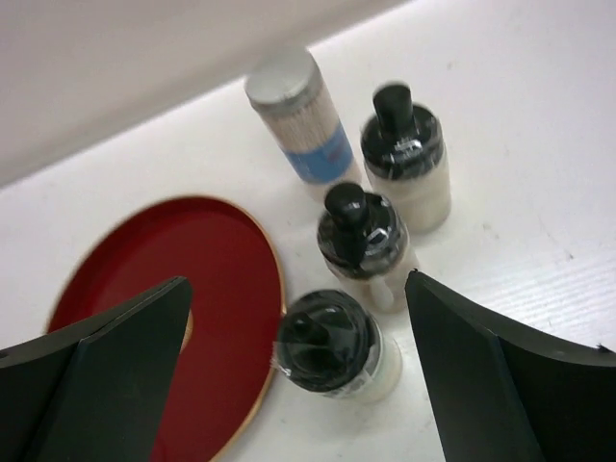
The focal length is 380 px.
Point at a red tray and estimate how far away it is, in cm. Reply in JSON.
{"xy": [135, 269], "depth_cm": 45.1}
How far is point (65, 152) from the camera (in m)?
0.64
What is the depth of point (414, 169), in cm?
26.6
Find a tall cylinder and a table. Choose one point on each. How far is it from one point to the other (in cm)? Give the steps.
Tall cylinder: pixel (298, 120), depth ≈ 29.0 cm
Table: pixel (549, 173), depth ≈ 33.1 cm
Difference in the image plane ≈ 22.2 cm
Depth difference = 33.1 - 29.0 = 4.1 cm
Straight-line distance = √(difference in the image plane² + depth difference²) = √(22.2² + 4.1²) = 22.6 cm
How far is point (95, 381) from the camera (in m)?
0.09
